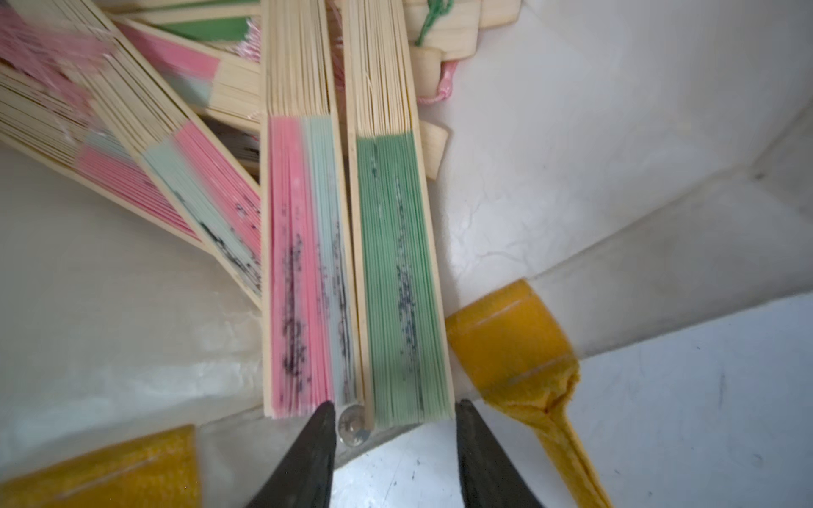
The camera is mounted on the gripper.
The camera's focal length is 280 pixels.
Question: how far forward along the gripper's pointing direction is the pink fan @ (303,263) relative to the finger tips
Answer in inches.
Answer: 1.2 in more.

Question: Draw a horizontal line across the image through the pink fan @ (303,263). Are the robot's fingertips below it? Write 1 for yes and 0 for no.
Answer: 1.

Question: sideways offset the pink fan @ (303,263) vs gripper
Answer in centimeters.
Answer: 3.5 cm to the left.

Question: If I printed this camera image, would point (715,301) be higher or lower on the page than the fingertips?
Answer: In the camera image, point (715,301) appears higher than the fingertips.

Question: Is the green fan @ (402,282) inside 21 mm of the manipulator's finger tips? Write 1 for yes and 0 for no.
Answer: 0

